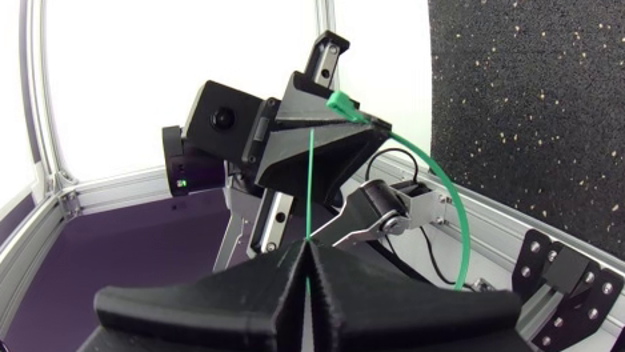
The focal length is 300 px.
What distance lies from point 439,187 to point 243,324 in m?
0.476

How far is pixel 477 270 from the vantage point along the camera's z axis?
1.462ft

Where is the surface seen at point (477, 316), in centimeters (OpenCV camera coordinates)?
(2.5, 2.1, 3.7)

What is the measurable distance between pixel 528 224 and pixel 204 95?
1.281 ft

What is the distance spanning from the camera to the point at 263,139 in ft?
0.627

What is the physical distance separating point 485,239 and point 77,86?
2.896 feet

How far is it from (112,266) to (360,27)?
7.352ft

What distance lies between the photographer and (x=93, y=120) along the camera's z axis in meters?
0.584

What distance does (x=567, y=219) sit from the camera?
273 mm

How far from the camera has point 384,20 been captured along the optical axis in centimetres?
53.8

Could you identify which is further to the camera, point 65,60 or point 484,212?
point 65,60

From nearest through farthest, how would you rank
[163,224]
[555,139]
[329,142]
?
[329,142] → [555,139] → [163,224]

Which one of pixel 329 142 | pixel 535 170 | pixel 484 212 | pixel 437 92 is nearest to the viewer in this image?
pixel 329 142

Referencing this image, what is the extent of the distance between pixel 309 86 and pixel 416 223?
358mm

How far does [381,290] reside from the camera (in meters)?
0.054

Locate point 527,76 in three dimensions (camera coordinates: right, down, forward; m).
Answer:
(0.267, -0.121, 0.292)

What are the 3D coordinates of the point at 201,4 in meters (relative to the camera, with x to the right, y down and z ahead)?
(-0.266, -0.409, 0.608)

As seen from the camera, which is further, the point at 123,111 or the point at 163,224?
the point at 163,224

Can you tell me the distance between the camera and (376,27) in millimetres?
565

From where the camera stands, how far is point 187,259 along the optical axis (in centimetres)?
197.0

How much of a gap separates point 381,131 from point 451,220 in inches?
15.56

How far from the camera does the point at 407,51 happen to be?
0.502m

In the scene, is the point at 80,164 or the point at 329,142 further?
the point at 80,164
